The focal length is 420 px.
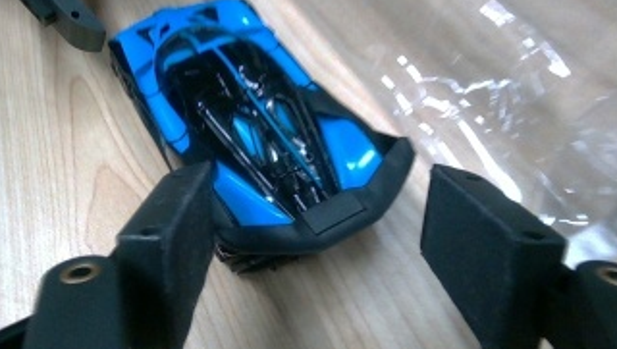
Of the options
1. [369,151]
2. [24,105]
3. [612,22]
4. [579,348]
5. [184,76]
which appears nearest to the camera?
[579,348]

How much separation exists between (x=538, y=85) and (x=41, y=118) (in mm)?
228

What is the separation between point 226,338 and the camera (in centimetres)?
12.9

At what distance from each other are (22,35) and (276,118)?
160 millimetres

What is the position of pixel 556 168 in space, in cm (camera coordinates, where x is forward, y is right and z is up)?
(17.6, 9.9, 0.2)

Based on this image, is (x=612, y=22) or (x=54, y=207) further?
(x=612, y=22)

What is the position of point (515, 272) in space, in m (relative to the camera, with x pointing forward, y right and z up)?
(0.073, 0.035, -0.017)

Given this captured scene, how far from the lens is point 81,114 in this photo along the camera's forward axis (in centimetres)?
17.9

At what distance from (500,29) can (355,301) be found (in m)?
0.171

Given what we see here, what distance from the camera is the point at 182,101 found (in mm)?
153

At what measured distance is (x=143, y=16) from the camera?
0.727 feet

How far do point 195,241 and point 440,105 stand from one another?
0.477ft

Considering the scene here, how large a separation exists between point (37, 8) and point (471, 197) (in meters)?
0.169

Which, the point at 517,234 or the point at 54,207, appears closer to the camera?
the point at 517,234

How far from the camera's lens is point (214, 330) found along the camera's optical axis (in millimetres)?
130

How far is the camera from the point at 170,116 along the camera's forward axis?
0.489 ft

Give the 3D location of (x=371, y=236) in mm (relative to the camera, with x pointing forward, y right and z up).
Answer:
(153, 22, -22)

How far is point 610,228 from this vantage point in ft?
0.427

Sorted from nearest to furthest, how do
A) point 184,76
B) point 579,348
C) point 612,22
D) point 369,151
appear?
point 579,348, point 369,151, point 184,76, point 612,22

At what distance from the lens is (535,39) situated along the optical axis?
8.86 inches

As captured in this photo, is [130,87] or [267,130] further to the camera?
[130,87]

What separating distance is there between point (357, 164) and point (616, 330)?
0.280 ft

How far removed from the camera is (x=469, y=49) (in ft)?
0.715
